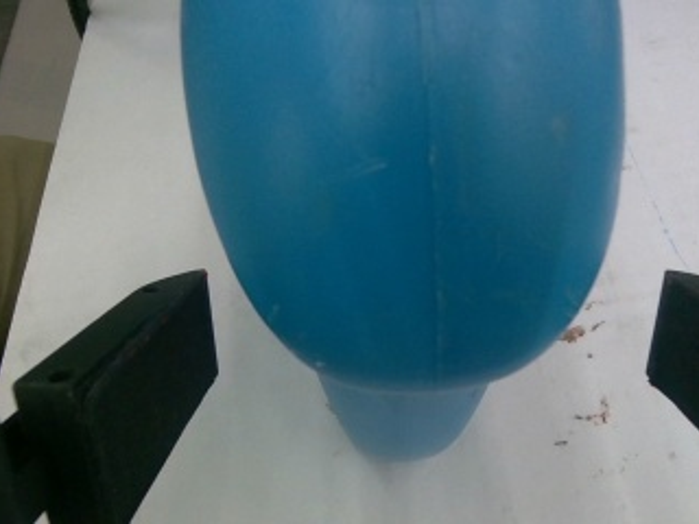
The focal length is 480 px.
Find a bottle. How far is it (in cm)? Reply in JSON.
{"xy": [405, 197], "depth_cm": 4.3}
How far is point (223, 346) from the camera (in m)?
0.202
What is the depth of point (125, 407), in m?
0.063
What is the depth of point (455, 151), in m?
0.042
